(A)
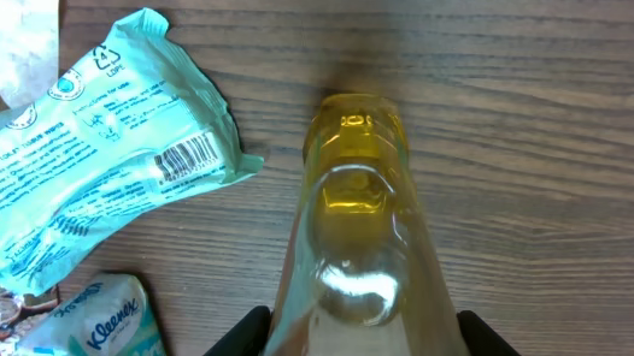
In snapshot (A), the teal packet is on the left.
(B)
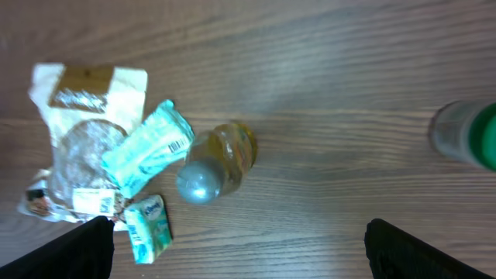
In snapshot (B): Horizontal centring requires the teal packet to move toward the right.
